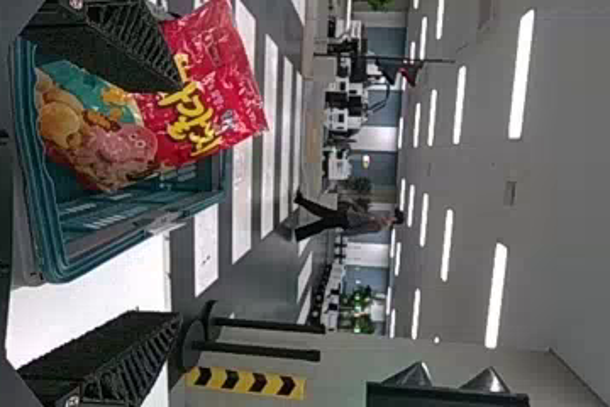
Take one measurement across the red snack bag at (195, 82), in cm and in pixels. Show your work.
Actual span ≈ 12.6 cm
Endpoints: (138, 102), (250, 64)
Apparent span = √((250 − 138)² + (102 − 64)²) = 118 px
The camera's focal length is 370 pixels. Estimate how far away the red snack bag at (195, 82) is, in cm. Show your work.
Distance from the camera = focal length × actual span / apparent span = 370 × 12.6 / 118 = 39.5 cm
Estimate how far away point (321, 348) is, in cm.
285.1
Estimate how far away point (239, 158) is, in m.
3.295
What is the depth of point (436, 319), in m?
6.796
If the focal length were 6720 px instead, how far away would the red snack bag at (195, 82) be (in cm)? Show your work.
Distance from the camera = focal length × actual span / apparent span = 6720 × 12.6 / 118 = 717.6 cm
